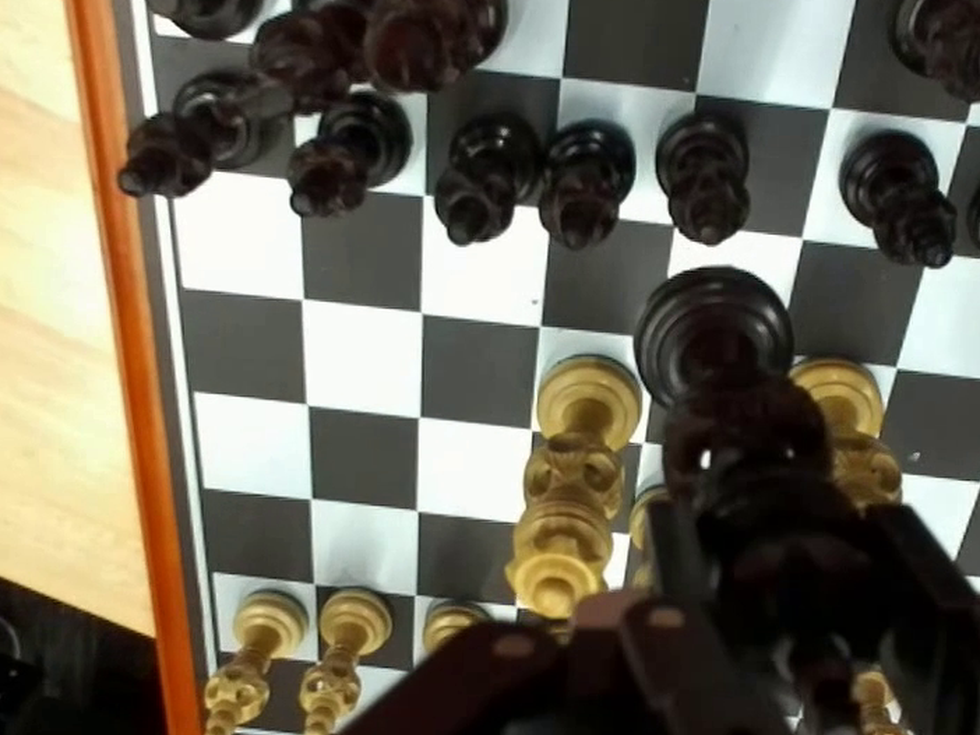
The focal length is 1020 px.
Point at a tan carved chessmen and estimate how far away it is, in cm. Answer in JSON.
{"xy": [573, 474], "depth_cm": 29.3}
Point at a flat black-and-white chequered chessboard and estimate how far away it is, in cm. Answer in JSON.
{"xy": [360, 359], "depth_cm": 34.7}
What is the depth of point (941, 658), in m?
0.136
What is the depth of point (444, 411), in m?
0.355
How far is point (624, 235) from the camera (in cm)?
32.0
